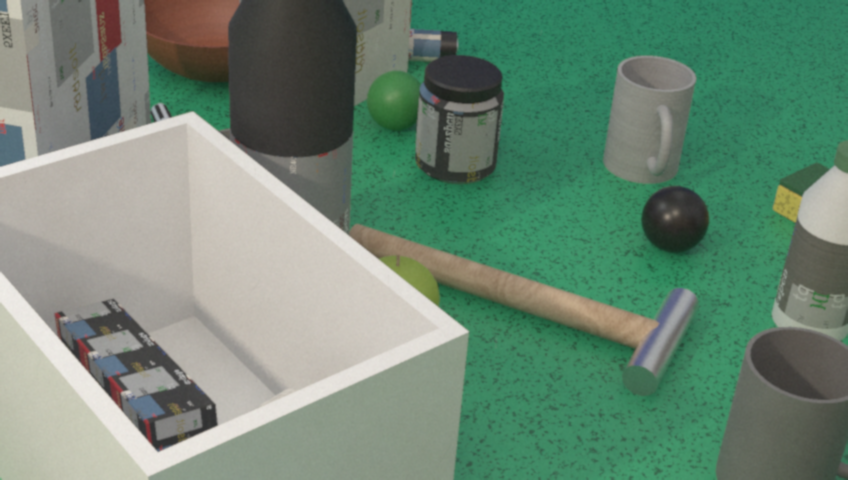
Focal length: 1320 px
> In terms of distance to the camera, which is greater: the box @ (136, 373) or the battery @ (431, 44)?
the battery
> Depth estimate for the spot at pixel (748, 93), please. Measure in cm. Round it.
138 cm
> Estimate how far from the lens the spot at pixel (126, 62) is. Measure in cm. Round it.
108 cm
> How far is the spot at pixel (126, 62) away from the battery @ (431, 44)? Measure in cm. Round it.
39 cm
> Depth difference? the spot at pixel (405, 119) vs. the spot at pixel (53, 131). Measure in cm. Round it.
27 cm
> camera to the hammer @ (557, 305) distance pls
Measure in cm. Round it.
102 cm
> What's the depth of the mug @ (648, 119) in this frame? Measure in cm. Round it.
118 cm
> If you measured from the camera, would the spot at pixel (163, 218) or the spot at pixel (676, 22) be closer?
the spot at pixel (163, 218)
